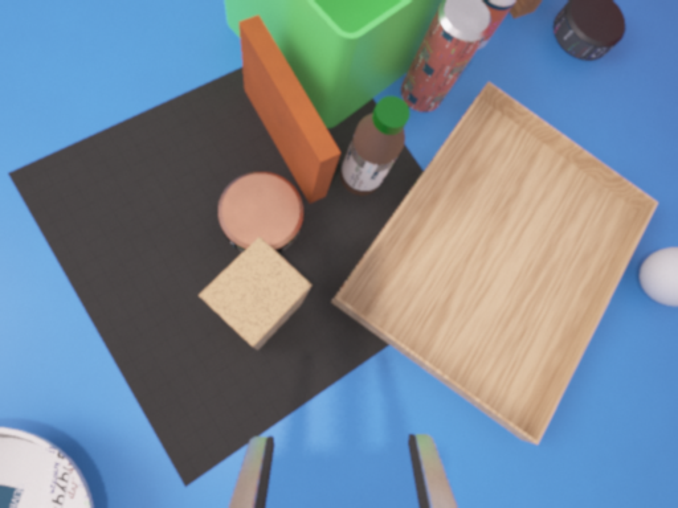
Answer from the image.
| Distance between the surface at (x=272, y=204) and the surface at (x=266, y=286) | 0.137 m |
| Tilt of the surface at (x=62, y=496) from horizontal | 29 degrees |
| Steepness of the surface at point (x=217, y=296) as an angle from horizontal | 0 degrees |
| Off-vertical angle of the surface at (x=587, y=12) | 90 degrees |
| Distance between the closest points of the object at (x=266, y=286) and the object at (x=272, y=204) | 0.012 m |
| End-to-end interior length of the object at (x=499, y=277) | 0.316 m |
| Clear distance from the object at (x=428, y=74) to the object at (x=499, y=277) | 0.031 m |
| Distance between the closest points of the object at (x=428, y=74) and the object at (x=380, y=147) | 0.086 m |
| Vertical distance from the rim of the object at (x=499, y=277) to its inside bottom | 0.027 m |
